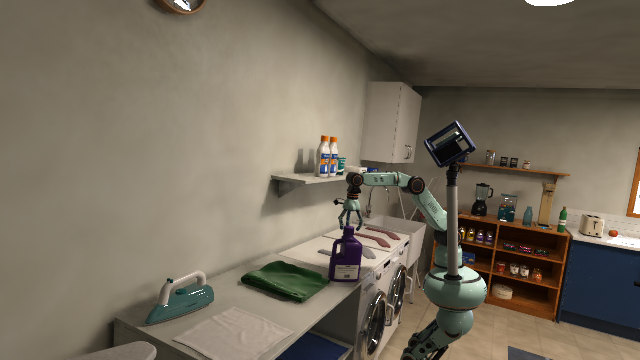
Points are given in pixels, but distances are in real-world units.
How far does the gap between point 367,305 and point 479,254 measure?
277.3 centimetres

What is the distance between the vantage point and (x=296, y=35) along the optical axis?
2100 millimetres

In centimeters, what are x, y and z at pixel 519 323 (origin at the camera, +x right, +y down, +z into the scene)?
(196.4, 141.3, 343.9)

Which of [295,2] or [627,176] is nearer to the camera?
[295,2]

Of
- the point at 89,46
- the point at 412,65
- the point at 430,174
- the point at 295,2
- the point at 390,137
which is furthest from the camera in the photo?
the point at 430,174

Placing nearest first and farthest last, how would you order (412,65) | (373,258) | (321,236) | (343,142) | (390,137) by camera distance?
(373,258) < (321,236) < (343,142) < (390,137) < (412,65)

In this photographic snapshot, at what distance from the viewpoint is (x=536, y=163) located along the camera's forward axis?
4038 millimetres

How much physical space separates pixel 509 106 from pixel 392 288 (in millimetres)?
2837

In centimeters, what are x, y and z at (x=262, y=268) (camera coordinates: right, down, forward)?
(-30.1, 46.3, 182.7)

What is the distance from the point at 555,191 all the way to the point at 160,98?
13.871ft

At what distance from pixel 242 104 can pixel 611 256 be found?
12.039 ft

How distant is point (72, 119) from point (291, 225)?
4.856ft

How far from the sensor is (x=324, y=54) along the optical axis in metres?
2.433

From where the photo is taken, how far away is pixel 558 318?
3519 mm

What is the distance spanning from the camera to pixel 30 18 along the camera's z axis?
3.147ft

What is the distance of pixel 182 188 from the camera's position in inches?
59.08

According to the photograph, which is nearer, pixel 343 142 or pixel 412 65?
pixel 343 142

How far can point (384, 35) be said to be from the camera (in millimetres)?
2706

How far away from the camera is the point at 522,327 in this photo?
11.028ft

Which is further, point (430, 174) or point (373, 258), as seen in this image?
point (430, 174)

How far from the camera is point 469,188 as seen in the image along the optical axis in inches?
172.53

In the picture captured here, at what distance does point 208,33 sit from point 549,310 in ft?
13.300

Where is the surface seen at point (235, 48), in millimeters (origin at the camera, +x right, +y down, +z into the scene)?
(-403, -627, 1665)
